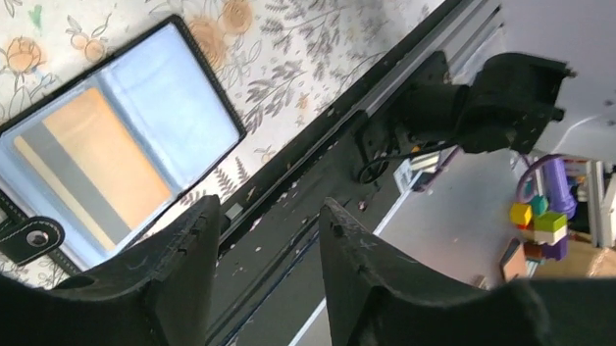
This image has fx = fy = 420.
With the gripper as reference, the wallet sits to the left.
The forward distance from the fingertips along the gripper's axis to the wallet is 6.9 centimeters.
